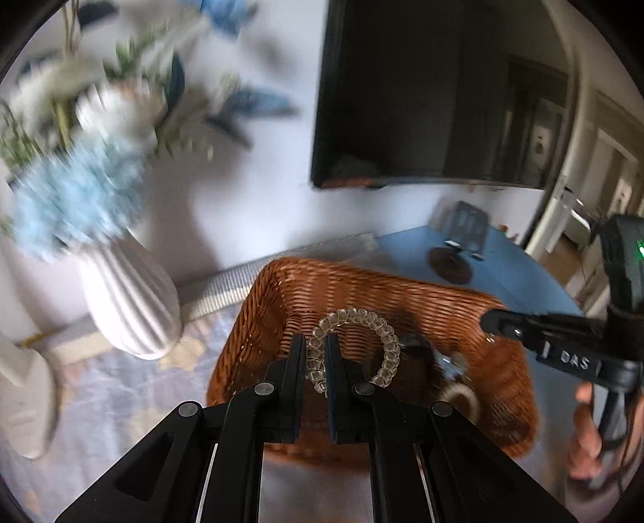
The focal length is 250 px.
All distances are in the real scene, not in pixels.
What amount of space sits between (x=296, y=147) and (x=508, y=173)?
1.267 feet

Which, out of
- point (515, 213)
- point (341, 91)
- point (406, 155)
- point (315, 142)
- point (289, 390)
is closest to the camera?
point (289, 390)

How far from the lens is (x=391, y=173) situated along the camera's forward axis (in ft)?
0.68

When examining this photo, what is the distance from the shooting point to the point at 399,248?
1.384 feet

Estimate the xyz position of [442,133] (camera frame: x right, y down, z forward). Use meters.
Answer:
(0.129, -0.145, 0.200)

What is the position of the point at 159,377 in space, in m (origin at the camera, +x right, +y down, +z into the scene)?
(-0.164, 0.107, 0.206)

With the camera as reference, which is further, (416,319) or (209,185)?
(416,319)

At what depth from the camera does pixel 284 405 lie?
0.07 meters

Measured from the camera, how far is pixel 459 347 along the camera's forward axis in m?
0.26

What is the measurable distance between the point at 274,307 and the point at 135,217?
0.534 ft

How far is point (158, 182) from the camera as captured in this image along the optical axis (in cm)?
20.1

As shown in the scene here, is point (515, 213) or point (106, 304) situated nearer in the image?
point (106, 304)

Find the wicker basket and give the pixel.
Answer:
[362, 298]

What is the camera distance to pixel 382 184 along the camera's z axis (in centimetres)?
21.1

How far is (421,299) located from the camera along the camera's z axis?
260mm

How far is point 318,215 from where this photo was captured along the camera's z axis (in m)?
0.34

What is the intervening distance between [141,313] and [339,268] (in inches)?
7.88

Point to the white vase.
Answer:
(129, 298)

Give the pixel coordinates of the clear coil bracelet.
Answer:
(354, 346)

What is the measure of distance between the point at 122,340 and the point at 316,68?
0.33m
